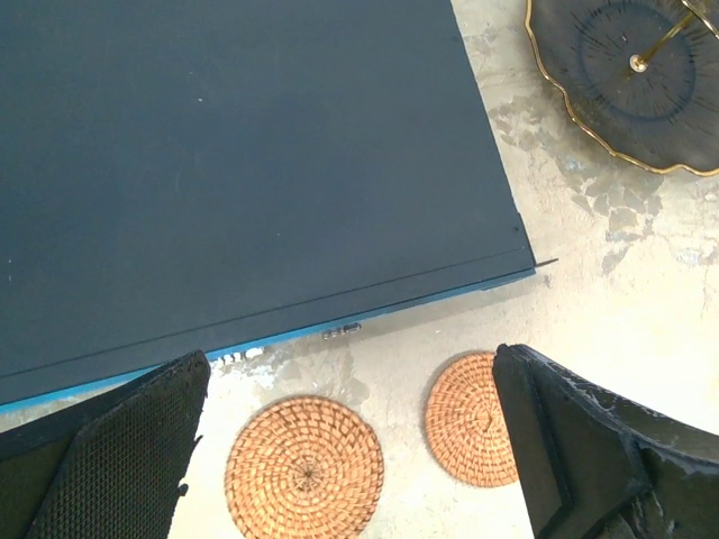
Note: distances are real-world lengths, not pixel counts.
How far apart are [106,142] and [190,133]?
0.052 meters

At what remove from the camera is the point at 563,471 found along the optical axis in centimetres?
9.6

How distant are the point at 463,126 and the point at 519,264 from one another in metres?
0.109

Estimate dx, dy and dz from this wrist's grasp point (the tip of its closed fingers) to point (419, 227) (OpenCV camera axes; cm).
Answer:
(4.2, -5.5, 18.5)

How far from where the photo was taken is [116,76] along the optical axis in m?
0.326

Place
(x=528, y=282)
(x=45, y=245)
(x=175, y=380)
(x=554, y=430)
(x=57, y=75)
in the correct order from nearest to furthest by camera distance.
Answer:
1. (x=554, y=430)
2. (x=175, y=380)
3. (x=45, y=245)
4. (x=57, y=75)
5. (x=528, y=282)

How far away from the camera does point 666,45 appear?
43.7 cm

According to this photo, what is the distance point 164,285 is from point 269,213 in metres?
0.079

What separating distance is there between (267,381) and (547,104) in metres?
0.326

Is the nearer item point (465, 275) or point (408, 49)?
point (465, 275)

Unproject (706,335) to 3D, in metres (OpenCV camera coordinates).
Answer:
(0.296, 0.056, 0.393)

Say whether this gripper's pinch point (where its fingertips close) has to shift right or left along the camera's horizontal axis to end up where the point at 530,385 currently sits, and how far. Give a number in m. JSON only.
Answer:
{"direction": "right", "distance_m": 0.042}

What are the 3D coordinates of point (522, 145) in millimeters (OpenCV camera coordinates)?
(139, -105, 402)

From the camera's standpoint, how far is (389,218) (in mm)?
331

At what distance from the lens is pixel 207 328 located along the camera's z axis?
0.996 feet

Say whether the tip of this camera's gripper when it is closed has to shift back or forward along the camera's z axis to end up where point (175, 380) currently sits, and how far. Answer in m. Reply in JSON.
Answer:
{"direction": "back", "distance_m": 0.023}

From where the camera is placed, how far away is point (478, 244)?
0.336 m

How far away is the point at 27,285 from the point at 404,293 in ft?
0.754

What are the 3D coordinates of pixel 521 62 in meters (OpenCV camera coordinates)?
(0.143, -0.182, 0.416)

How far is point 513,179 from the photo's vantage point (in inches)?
15.56

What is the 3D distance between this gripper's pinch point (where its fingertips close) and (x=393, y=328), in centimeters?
21.5

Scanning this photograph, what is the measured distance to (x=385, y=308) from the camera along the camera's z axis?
321mm

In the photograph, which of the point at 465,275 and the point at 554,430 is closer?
the point at 554,430

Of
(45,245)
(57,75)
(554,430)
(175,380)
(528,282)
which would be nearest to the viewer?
(554,430)

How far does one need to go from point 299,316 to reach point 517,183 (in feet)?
0.703

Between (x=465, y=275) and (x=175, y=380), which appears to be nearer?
(x=175, y=380)

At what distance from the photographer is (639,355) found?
0.381 metres
